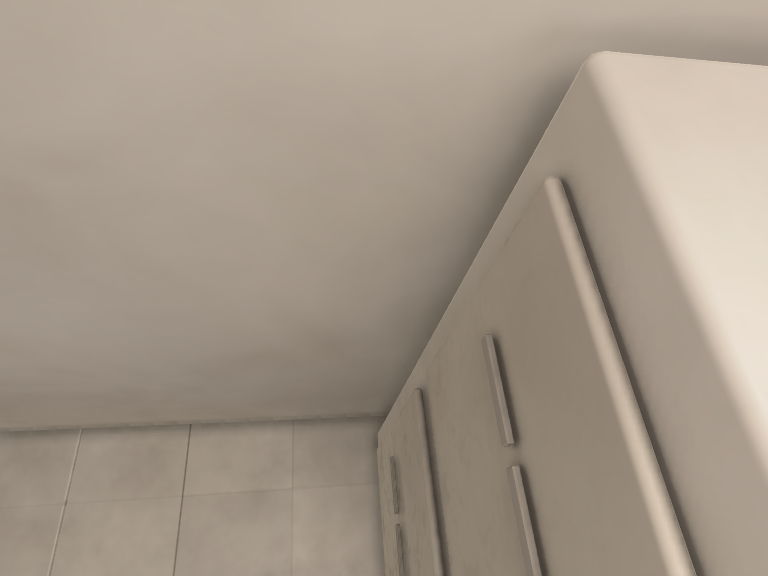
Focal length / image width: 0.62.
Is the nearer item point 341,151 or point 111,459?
point 341,151

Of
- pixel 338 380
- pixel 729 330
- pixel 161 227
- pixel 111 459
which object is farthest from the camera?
pixel 111 459

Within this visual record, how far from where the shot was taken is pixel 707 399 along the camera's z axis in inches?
11.20

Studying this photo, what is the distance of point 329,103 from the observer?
0.50 meters

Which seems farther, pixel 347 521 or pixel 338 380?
pixel 347 521

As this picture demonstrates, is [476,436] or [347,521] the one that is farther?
[347,521]

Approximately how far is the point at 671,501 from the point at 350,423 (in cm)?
129.0

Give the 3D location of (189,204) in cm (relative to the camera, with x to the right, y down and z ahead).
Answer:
(-24.5, -10.5, 61.5)

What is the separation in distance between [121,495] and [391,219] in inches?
47.13

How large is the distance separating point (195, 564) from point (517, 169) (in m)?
1.30

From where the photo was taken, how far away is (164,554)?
1290 millimetres

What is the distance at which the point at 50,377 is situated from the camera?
1065 mm

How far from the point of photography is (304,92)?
48.5cm

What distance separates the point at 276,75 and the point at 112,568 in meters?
1.36

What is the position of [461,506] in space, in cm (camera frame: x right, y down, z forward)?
(10.5, 29.5, 65.8)

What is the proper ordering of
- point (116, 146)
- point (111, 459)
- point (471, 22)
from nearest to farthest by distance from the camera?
point (471, 22) < point (116, 146) < point (111, 459)

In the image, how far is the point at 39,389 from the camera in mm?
1121

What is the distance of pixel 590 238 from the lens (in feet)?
1.31

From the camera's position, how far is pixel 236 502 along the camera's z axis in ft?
4.52

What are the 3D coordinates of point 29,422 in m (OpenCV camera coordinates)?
(-0.966, 0.366, 1.326)

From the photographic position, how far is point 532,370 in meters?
0.46

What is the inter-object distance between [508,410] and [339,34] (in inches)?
15.77

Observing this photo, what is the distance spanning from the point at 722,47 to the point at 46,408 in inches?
59.60
